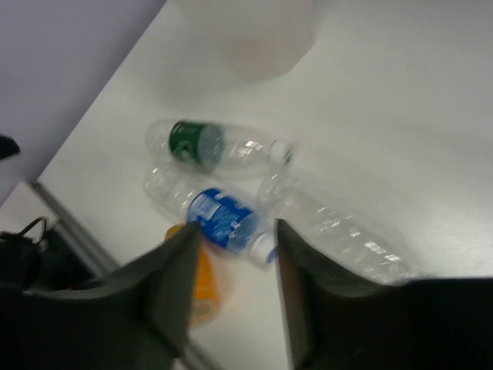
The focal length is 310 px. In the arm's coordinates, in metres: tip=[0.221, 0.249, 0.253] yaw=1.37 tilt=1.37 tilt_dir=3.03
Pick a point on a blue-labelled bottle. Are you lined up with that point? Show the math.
Blue-labelled bottle: pixel (223, 218)
Spot straight below the gripper: (328, 291)
Error right in the picture ≈ -0.097 m
Error up in the picture ≈ 0.080 m
Picture right, in the arm's axes = (cos(yaw), sin(yaw)) = (cos(1.37), sin(1.37)) = (0.199, 0.980)
Picture up, in the arm's axes = (-sin(yaw), cos(yaw)) = (-0.980, 0.199)
Move = error right · picture right + error up · picture up = -0.097 · (0.199, 0.980) + 0.080 · (-0.980, 0.199) = (-0.098, -0.079) m
Target = tip + move = (0.221, 0.249) + (-0.098, -0.079) = (0.123, 0.170) m
Distance to move = √((-0.098)² + (-0.079)²) = 0.126 m
Lined up (within 0.02 m)? 0.126 ≥ 0.02, so no
